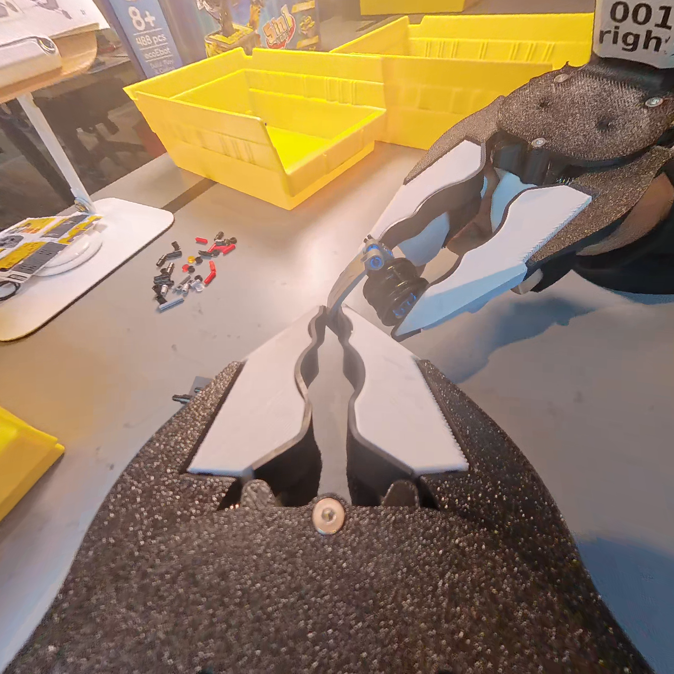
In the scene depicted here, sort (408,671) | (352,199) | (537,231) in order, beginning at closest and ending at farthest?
(408,671) → (537,231) → (352,199)

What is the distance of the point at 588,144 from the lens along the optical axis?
0.416ft

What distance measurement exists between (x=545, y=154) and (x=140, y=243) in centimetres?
40.0

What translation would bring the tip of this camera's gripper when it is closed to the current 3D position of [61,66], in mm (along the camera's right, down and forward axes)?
(-260, -241, 115)

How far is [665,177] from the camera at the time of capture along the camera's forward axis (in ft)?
0.529

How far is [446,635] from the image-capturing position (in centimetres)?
3.9

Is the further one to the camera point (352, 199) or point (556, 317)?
point (352, 199)

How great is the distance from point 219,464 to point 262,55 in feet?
2.011

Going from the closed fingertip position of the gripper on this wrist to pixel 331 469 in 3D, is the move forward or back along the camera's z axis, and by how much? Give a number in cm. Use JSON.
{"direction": "forward", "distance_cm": 2.9}

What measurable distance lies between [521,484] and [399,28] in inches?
26.75

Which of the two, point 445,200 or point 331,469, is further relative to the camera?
point 331,469

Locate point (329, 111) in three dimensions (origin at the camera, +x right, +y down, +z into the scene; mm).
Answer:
(-12, -345, 432)

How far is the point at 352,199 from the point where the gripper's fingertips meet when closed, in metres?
0.265

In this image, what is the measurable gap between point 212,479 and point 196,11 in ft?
2.121

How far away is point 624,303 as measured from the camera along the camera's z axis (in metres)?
0.231

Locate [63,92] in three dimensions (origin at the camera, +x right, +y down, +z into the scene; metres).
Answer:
(-1.100, -0.984, 1.136)

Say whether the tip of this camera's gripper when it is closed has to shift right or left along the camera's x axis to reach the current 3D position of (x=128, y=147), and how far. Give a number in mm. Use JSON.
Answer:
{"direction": "left", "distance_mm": 1463}

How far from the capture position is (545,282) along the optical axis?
150 millimetres

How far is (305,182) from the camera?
1.083 ft

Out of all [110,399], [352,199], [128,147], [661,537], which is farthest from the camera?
[128,147]

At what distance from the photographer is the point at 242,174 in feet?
1.184

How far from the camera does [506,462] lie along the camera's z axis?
0.066m

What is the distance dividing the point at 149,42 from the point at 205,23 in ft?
0.290

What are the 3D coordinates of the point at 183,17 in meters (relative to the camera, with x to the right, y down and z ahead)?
(-0.224, -0.467, 0.413)

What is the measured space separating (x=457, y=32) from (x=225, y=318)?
1.887ft

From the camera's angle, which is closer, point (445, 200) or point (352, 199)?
point (445, 200)

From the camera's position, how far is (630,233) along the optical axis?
16.9 cm
